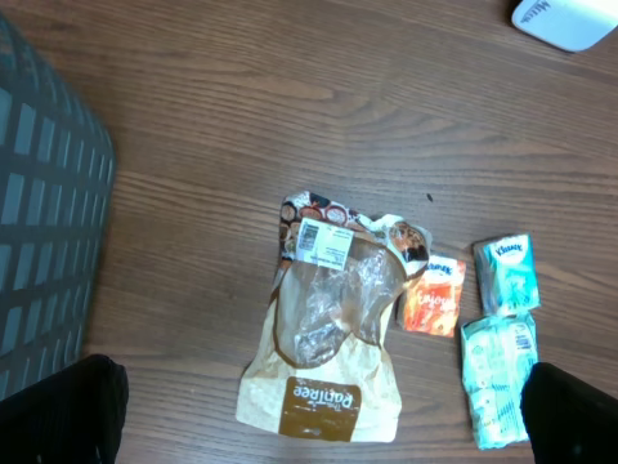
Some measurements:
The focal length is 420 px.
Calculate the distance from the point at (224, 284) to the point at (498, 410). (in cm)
About 29.1 cm, straight-line.

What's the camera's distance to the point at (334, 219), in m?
I'd say 0.387 m.

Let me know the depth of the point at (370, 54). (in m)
About 0.418 m from the camera.

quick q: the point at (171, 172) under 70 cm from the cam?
Yes

